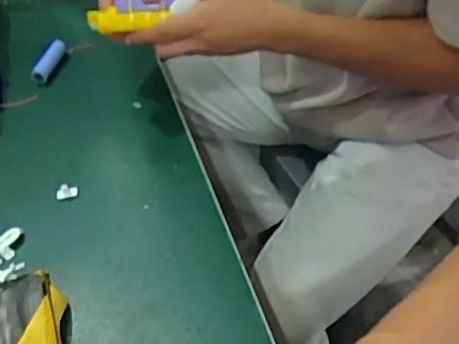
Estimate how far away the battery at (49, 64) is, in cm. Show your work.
Endpoints: (62, 40), (36, 81)
Physical span ≈ 5.9 cm
Apparent span = √((62 − 36)² + (81 − 40)²) = 49 px
Focal length ≈ 570 px
Depth = focal length × physical span / apparent span = 570 × 5.9 / 49 = 68.6 cm
